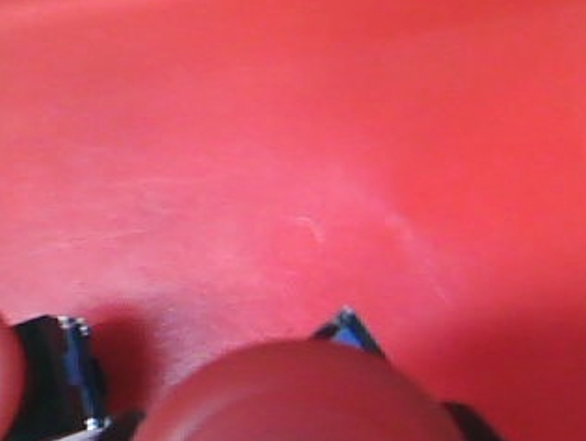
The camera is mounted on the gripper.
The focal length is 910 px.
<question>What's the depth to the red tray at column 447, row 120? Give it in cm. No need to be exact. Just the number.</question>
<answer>26</answer>
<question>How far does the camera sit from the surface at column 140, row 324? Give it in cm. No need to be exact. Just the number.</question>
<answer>25</answer>
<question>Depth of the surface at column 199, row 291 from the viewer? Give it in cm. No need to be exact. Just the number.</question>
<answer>25</answer>
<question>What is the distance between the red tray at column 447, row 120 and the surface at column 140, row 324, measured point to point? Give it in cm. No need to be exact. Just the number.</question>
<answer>10</answer>
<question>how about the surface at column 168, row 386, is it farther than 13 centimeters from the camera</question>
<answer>Yep.</answer>
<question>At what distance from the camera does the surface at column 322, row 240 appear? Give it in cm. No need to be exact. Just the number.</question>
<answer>26</answer>
